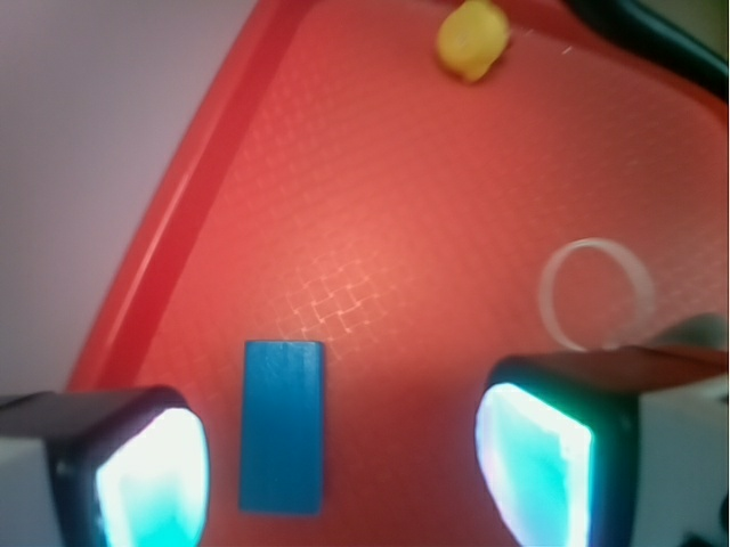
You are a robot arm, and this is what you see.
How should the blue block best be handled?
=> Hold it gently across its two long sides, near the middle.
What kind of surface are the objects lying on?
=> A red, textured tray
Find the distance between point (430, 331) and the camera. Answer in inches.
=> 5.8 inches
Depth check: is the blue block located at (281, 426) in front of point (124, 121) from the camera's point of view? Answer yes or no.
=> yes
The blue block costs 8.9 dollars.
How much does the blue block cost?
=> The blue block costs 8.9 dollars.
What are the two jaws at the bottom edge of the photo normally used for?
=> Gripping and lifting objects
